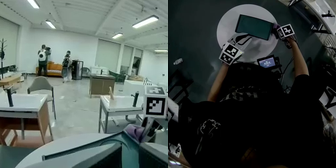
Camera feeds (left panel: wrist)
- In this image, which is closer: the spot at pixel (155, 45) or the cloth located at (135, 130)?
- The cloth located at (135, 130)
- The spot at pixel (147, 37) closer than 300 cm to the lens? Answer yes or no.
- No
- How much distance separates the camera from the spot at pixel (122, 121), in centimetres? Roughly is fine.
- 133 cm
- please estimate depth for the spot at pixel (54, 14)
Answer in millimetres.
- 3836 mm
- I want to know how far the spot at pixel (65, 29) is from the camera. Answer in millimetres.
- 5333 mm
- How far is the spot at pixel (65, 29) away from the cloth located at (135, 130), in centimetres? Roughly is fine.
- 598 cm
